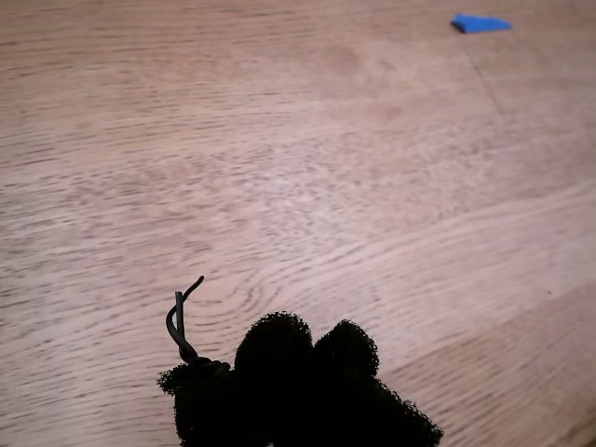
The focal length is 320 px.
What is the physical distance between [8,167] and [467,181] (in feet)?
0.916

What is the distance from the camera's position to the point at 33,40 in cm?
18.6

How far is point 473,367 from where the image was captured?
0.185 meters

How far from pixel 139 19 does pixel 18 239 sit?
0.502 ft

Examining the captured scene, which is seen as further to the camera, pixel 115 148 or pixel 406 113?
pixel 406 113

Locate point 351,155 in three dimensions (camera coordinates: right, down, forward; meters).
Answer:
(0.035, -0.045, 0.218)

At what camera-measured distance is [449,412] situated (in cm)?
17.8

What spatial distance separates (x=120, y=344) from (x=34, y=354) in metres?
0.035

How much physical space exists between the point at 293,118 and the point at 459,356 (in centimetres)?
17.7

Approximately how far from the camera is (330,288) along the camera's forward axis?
186mm

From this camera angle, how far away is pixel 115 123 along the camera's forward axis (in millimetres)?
183

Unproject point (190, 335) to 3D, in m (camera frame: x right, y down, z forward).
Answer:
(-0.054, 0.057, 0.161)

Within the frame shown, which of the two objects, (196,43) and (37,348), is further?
(196,43)

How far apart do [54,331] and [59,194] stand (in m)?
0.067

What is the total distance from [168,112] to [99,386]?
14.8cm

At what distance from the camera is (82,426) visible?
140 mm

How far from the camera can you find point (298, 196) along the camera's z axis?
0.653 feet

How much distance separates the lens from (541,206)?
24.4cm

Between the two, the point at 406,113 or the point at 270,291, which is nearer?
the point at 270,291

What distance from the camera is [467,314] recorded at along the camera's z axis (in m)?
0.197

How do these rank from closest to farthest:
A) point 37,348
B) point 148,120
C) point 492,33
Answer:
point 37,348 < point 148,120 < point 492,33

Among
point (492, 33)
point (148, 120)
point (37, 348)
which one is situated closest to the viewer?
point (37, 348)

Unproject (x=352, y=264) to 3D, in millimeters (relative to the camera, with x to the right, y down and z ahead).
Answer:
(32, 25, 194)
